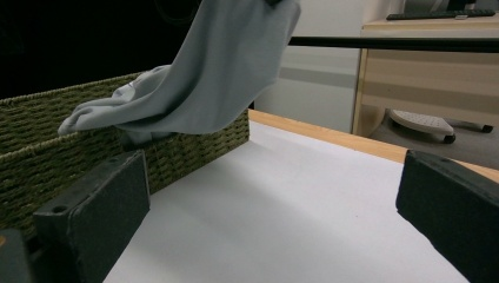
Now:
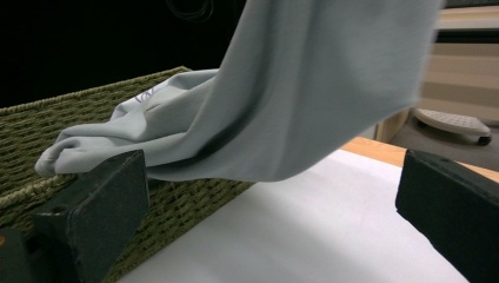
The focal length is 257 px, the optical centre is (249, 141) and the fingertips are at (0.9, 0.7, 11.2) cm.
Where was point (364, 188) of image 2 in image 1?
[302, 157]
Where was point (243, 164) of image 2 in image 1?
[192, 116]
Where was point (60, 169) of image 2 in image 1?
[79, 127]
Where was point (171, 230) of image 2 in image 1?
[153, 183]
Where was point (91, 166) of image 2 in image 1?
[100, 124]
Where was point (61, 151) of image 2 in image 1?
[79, 116]
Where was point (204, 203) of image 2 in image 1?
[179, 165]
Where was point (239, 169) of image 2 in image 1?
[192, 120]
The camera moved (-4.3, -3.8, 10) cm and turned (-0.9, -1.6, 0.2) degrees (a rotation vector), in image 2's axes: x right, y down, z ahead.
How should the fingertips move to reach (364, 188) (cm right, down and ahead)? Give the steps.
In image 1: (302, 157)
Lens distortion: small
Without the rotation = (302, 157) rotated by (0.9, 1.6, -0.2) degrees = (310, 153)
Disparity in x = 310 − 364 = -54 px
Pixels from centre = 310 − 249 = 61 px
Depth = (focal length × move right − pixels from centre × move ahead) ÷ disparity = (257 × (-4.3) − 61 × 10) ÷ (-54) = (-1105.1 − 610) ÷ (-54) = -1715.1 ÷ (-54) = 31.8 cm
Right of the camera = (x − centre x) × depth ÷ focal length = (364 − 249) × 31.8 ÷ 257 = 14.2 cm
Down from the camera = (y − centre y) × depth ÷ focal length = (188 − 141) × 31.8 ÷ 257 = 5.8 cm
Offset = (right, down, depth) − fingertips = (14.2, 5.8, 31.8) − (0.9, 0.7, 11.2) = (13.3, 5.1, 20.6) cm
Between the fingers? no
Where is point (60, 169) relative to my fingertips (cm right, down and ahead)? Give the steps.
In image 1: (79, 127)
Lens distortion: small
Without the rotation = (79, 127) rotated by (0.9, 1.6, -0.2) degrees = (89, 124)
Disparity in y = 124 − 169 = -45 px
Pixels from centre = 124 − 141 = -17 px
Depth = (focal length × move down − pixels from centre × move ahead) ÷ disparity = (257 × (-3.8) − (-17) × 10) ÷ (-45) = (-976.6 − (-170)) ÷ (-45) = -806.6 ÷ (-45) = 17.9 cm
Right of the camera = (x − centre x) × depth ÷ focal length = (60 − 249) × 17.9 ÷ 257 = -13.2 cm
Down from the camera = (y − centre y) × depth ÷ focal length = (169 − 141) × 17.9 ÷ 257 = 2.0 cm
Offset = (right, down, depth) − fingertips = (-13.2, 2.0, 17.9) − (0.9, 0.7, 11.2) = (-14.1, 1.3, 6.7) cm
Between the fingers? no
